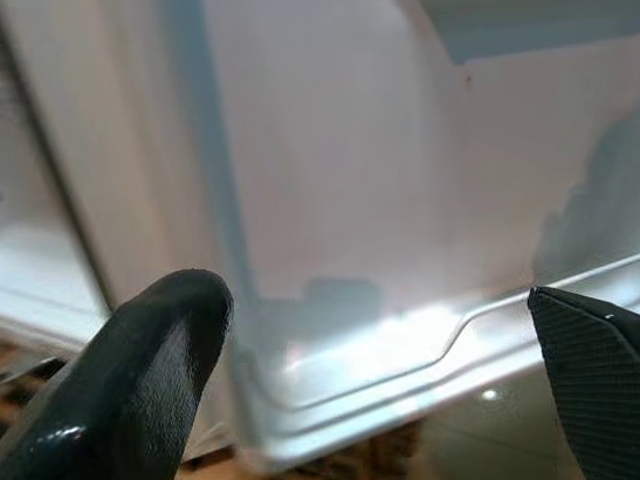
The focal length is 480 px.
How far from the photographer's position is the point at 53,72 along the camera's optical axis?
0.186m

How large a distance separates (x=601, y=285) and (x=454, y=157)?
16.0 cm

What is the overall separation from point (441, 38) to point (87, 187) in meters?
0.184

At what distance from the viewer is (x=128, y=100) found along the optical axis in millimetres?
179

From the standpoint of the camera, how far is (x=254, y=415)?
10.01 inches

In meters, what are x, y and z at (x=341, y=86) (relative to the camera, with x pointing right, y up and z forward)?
(0.011, 0.076, 0.239)

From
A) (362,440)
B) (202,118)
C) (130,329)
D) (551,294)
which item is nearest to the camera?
(130,329)

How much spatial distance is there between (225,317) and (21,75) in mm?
160

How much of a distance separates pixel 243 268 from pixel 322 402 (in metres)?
0.093

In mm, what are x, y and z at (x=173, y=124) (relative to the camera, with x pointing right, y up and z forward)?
(-55, 43, 184)

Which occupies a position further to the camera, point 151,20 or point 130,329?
point 151,20

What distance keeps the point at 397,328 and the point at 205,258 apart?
153 millimetres

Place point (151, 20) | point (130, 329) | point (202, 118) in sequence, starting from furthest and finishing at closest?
1. point (202, 118)
2. point (151, 20)
3. point (130, 329)

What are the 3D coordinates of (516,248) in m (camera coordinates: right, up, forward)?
(0.138, -0.007, 0.331)

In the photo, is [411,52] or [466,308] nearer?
[411,52]

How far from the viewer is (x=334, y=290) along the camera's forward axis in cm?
29.8

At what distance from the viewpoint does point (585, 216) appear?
33.3cm

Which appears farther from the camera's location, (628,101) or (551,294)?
(628,101)

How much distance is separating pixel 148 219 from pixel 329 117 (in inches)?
4.00

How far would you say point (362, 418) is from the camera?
272 millimetres

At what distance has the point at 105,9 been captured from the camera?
6.37 inches

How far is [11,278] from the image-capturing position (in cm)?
51.0

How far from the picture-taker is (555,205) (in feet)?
1.055
